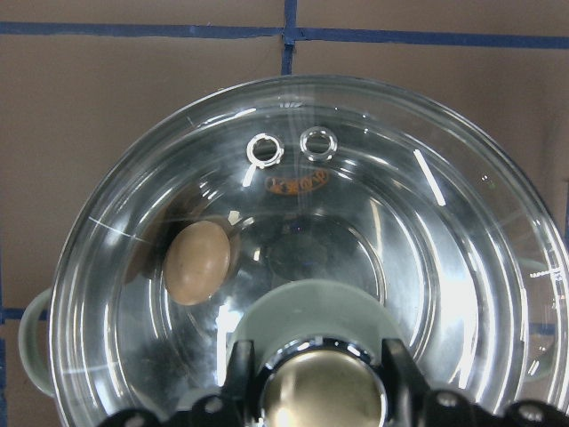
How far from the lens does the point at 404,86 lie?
0.330 meters

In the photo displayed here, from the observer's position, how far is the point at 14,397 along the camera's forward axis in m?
0.349

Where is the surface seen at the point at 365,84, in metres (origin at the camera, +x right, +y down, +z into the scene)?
(0.038, -0.064, 0.208)

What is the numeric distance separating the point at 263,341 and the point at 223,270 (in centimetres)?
13.1

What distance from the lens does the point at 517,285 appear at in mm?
220

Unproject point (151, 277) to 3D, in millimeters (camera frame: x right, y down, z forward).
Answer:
(-87, 42, 259)

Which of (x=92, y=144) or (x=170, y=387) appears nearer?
(x=170, y=387)

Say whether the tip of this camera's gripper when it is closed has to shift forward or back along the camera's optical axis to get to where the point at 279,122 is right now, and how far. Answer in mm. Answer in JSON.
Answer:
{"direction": "forward", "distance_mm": 65}

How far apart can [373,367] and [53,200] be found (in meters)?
0.305

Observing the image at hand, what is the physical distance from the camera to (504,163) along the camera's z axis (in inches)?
7.90

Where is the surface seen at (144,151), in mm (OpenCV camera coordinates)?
(-73, -30, 206)

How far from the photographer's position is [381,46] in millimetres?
328

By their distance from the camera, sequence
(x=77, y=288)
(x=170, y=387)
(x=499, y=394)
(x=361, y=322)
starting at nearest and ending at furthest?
1. (x=361, y=322)
2. (x=77, y=288)
3. (x=499, y=394)
4. (x=170, y=387)

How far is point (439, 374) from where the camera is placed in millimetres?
265

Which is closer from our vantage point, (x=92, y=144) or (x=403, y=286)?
(x=403, y=286)

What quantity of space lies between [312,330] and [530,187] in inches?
5.11

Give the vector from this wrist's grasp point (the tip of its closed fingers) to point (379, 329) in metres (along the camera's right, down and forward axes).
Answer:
(0.024, -0.014, 0.000)

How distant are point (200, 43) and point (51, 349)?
0.803 ft

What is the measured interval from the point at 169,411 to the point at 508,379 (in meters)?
0.189

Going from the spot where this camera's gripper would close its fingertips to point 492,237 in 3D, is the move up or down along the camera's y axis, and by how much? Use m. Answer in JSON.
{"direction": "up", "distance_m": 0.046}

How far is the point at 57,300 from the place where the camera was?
198 millimetres

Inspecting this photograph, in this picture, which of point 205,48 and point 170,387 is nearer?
point 170,387

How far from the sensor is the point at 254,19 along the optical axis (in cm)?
32.7

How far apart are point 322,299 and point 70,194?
26.3 cm

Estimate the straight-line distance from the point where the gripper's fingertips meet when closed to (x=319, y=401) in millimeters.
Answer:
26

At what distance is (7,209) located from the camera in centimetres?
33.8

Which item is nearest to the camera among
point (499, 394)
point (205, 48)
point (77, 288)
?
point (77, 288)
